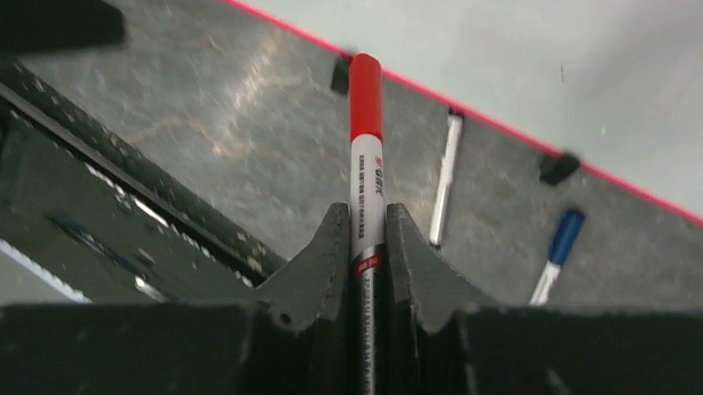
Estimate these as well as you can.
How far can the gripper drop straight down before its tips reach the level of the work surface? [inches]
I'd estimate 7.9 inches.
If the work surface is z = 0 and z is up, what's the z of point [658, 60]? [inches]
It's 3.9 inches up.
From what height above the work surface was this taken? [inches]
It's 13.3 inches up.
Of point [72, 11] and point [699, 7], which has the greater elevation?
It's point [72, 11].
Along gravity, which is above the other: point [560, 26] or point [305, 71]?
It's point [560, 26].
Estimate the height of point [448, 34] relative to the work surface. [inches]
It's 2.6 inches up.
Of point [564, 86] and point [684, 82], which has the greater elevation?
Point [684, 82] is higher.
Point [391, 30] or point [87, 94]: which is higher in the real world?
Point [391, 30] is higher.
